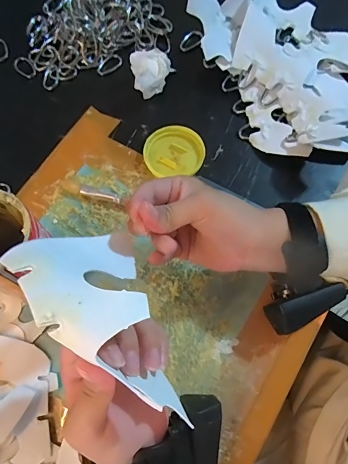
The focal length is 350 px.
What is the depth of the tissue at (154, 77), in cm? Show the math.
Edge pixels: (150, 49), (150, 98)
True size ≈ 5.5 cm
Size in pixels = 98 − 49 = 49 px
Depth = focal length × true size / size in pixels = 350 × 5.5 / 49 = 39.3 cm
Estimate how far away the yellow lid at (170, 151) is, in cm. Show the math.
Edge pixels: (142, 151), (205, 151)
True size ≈ 7.0 cm
Size in pixels = 205 − 142 = 63 px
Depth = focal length × true size / size in pixels = 350 × 7.0 / 63 = 38.9 cm
